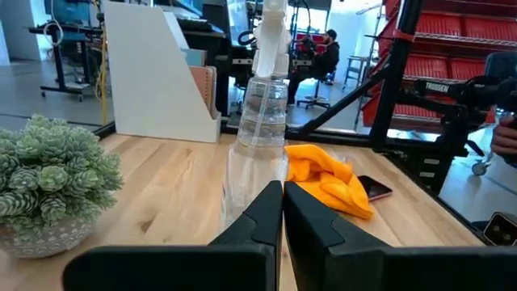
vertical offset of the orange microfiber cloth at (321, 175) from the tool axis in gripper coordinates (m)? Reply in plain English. The gripper's vertical error to the orange microfiber cloth at (321, 175), expressed in its own frame, is 0.157 meters down.
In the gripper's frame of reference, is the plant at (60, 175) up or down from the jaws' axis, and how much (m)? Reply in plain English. The up/down offset of the plant at (60, 175) from the tool axis, in the gripper's own frame, is 0.051 meters down.
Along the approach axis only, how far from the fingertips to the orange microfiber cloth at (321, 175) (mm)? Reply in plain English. For the fingertips to be even with the orange microfiber cloth at (321, 175), the arm must advance 343 millimeters.
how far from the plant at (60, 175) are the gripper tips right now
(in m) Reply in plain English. From the fingertips, the distance to the plant at (60, 175) comes to 0.238 meters.
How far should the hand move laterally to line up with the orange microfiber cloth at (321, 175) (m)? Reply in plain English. The lateral shift required before the jaws line up with the orange microfiber cloth at (321, 175) is 0.102 meters to the right.
